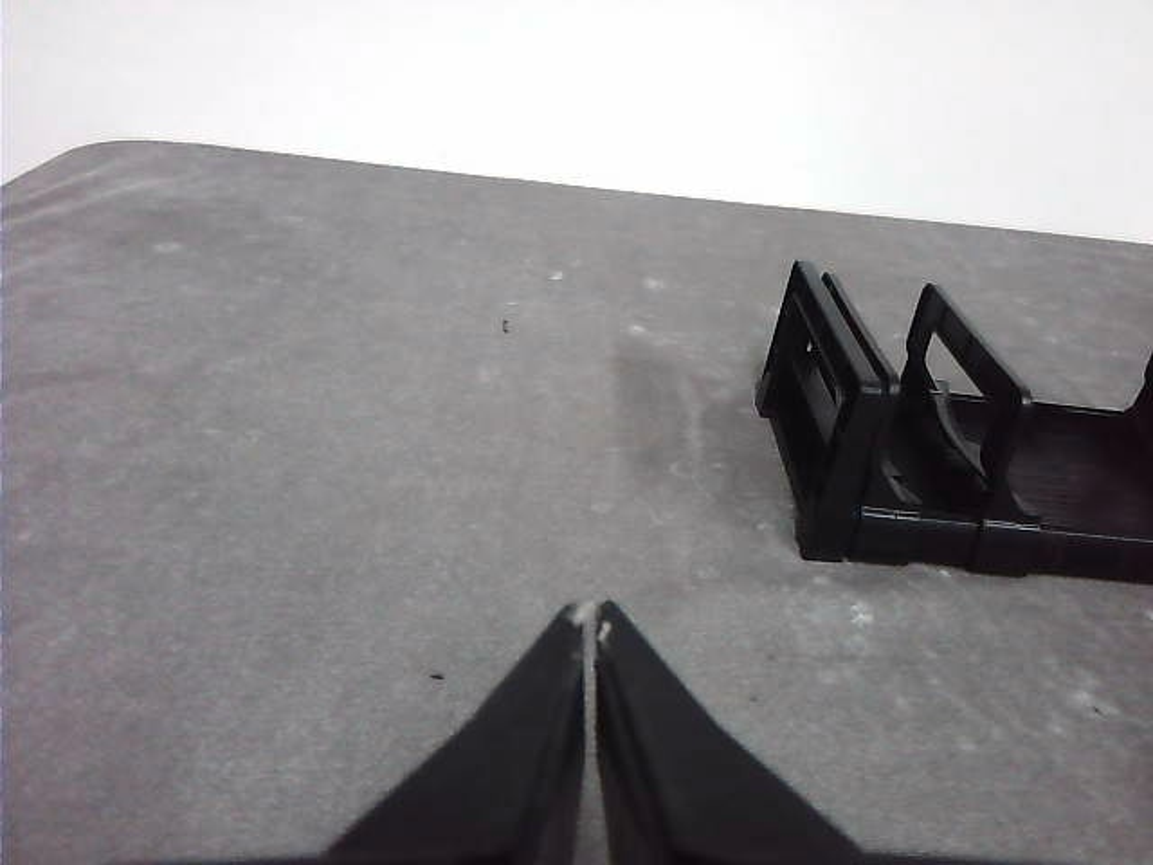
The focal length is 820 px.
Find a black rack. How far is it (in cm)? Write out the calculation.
Location: (998, 482)
Opposite edges: (948, 564), (967, 321)
Span in pixels = sqrt((967 - 948)^2 + (564 - 321)^2) = 244 px
Real span: about 9.9 cm
Depth = focal length * real span / span in pixels = 820 * 9.9 / 244 = 33.3 cm
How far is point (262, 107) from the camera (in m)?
0.68
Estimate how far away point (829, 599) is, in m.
0.30
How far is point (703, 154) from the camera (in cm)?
70.1
